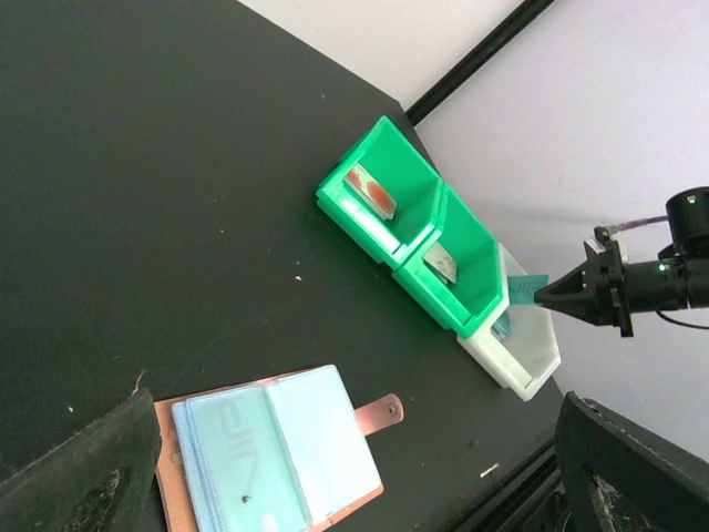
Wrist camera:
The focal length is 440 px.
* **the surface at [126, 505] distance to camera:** 8 centimeters
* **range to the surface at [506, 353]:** 52 centimeters
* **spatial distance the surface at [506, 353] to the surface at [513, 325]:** 13 centimeters
